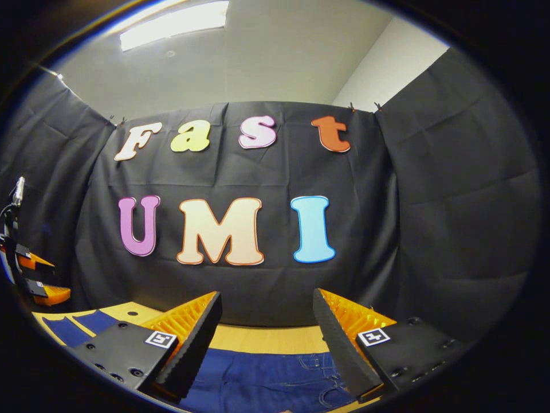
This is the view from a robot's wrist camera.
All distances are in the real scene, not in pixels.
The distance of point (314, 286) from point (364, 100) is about 60.7 inches.
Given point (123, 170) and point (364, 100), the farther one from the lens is point (364, 100).
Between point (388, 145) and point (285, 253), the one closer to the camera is point (285, 253).
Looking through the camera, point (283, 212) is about 27.3 inches away.
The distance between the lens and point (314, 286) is 25.1 inches.
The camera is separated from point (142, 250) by 24.5 inches.
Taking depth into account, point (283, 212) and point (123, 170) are 34.8 inches apart.
